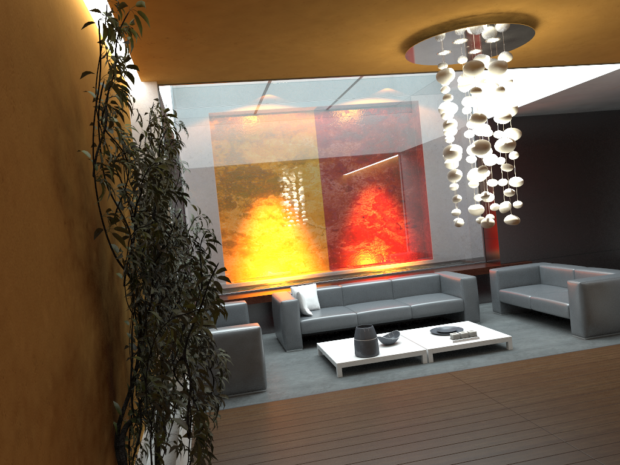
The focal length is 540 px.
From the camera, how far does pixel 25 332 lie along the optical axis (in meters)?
1.49

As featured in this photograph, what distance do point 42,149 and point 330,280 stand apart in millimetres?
7106

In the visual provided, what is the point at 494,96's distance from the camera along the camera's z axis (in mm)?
8537

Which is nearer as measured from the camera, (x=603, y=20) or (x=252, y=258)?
(x=603, y=20)

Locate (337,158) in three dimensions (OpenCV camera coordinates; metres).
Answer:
(0.45, -1.20, 8.77)

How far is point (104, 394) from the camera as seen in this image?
2.43m

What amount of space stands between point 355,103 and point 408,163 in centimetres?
134

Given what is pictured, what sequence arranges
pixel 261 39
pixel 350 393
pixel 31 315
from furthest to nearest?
pixel 350 393 > pixel 261 39 > pixel 31 315

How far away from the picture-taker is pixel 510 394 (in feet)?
15.1

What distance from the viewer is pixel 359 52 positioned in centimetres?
442

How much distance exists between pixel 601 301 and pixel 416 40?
3819 mm

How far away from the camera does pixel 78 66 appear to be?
2623 mm

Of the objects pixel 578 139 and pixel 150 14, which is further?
pixel 578 139

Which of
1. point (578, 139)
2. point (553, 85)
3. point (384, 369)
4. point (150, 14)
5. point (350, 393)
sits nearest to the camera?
point (150, 14)

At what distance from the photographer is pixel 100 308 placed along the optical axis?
2.55 meters

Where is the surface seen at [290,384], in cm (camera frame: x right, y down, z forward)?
(-20, 156, 550)

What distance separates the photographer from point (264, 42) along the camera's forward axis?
155 inches

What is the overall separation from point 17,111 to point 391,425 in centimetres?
352

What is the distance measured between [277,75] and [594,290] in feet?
13.9

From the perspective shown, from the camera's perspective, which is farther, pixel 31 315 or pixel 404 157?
pixel 404 157

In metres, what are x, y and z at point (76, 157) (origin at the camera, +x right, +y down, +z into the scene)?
(-1.03, -0.33, 2.37)

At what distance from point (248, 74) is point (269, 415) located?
9.82 ft

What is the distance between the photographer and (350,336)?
24.2 feet
